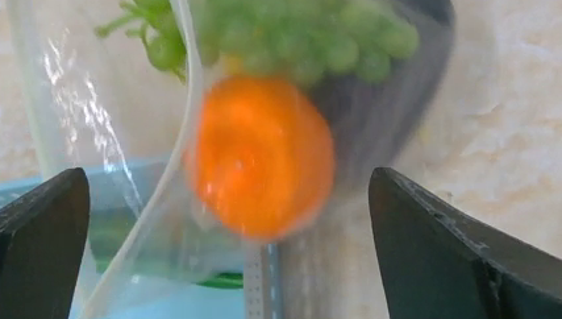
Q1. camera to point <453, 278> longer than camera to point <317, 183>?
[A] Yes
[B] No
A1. B

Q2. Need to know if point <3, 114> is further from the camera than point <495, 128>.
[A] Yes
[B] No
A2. A

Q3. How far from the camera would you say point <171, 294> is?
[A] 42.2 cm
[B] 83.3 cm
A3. A

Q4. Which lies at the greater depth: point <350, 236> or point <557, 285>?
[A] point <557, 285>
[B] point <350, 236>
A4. B

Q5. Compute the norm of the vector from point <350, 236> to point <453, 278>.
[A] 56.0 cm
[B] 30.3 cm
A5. B

